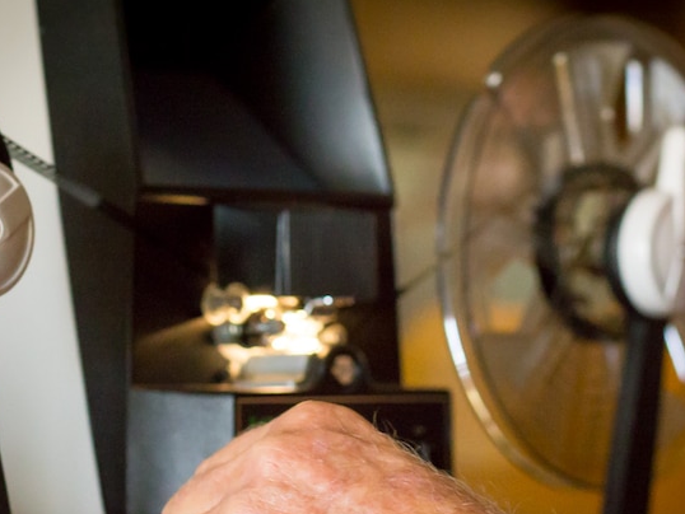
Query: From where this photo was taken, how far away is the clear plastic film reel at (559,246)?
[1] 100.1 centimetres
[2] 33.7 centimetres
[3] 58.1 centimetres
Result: [3]
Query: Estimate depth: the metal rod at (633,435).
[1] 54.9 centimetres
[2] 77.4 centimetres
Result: [1]
